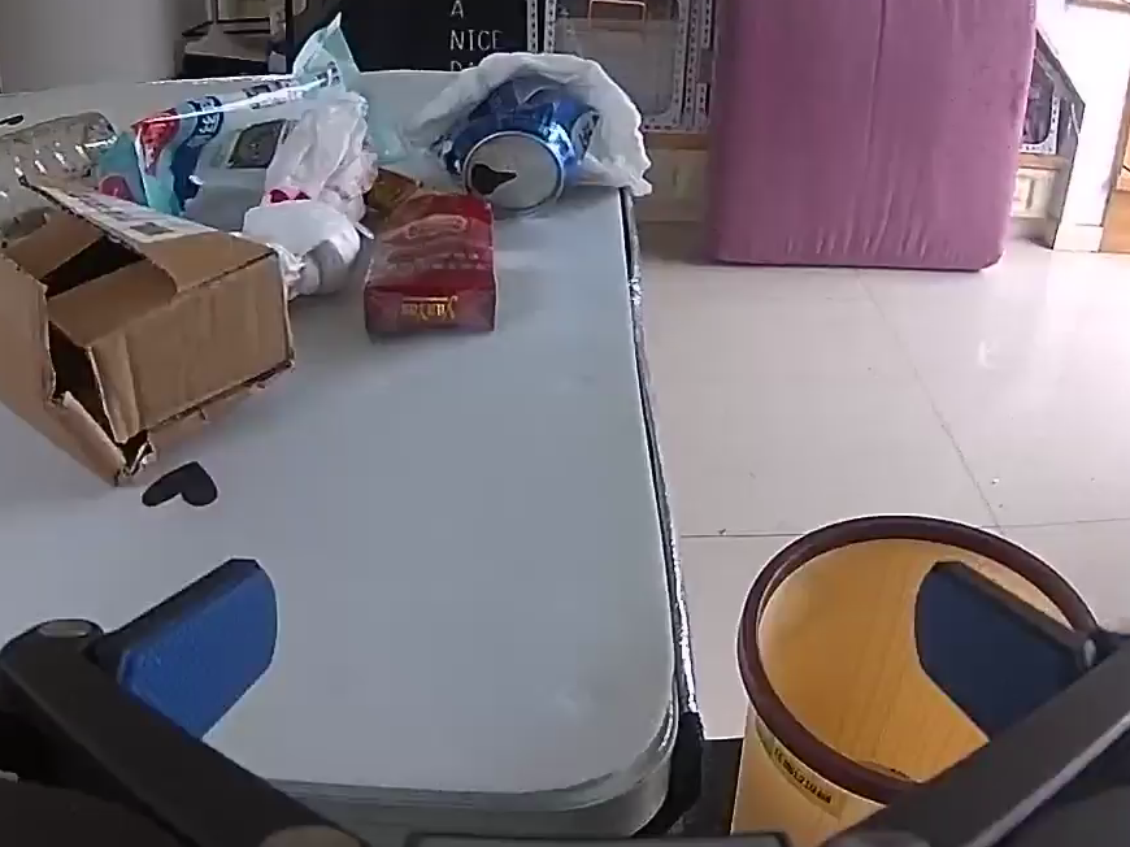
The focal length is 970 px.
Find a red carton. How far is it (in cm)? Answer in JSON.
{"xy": [429, 263], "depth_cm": 39.4}
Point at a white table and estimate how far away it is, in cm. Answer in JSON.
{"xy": [403, 567], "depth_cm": 26.7}
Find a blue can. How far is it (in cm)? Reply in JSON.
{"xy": [518, 155], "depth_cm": 48.1}
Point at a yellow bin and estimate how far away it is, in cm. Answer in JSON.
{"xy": [837, 696], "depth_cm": 71.6}
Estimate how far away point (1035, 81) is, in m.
2.212
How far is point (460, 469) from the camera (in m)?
0.311
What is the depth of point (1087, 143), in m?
2.245
